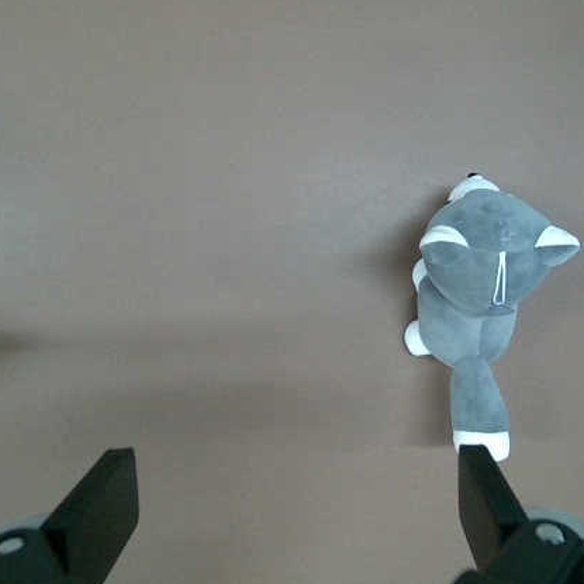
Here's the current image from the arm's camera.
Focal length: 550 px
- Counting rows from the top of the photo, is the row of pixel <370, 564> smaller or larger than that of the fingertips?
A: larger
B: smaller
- A
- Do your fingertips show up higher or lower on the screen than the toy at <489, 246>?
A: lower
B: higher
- A
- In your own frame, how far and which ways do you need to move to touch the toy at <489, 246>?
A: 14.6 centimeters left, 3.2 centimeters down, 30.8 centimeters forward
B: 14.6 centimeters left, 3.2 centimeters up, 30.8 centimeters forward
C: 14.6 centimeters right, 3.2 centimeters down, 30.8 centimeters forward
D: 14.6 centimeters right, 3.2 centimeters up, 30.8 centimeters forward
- D
